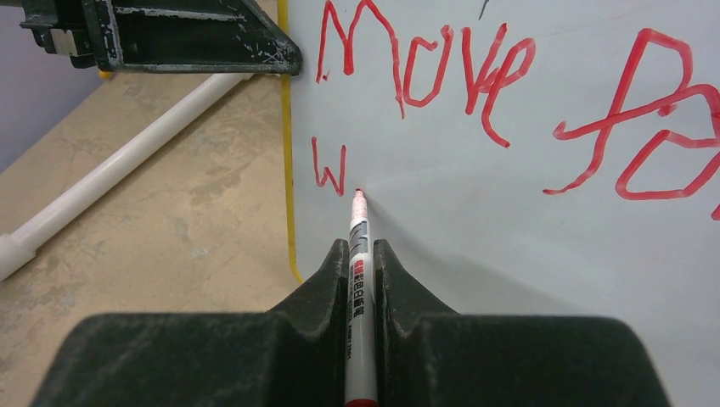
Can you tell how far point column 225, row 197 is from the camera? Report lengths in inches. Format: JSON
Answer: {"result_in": 15.0}
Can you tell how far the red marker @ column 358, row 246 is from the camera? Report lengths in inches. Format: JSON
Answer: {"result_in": 5.1}
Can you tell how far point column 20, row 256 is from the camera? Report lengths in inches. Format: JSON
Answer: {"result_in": 14.4}
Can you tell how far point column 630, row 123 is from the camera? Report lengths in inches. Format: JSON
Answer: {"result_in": 4.9}
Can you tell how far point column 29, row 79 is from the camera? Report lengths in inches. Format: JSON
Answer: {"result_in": 18.1}
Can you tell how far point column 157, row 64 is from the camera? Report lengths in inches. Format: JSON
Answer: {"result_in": 6.5}
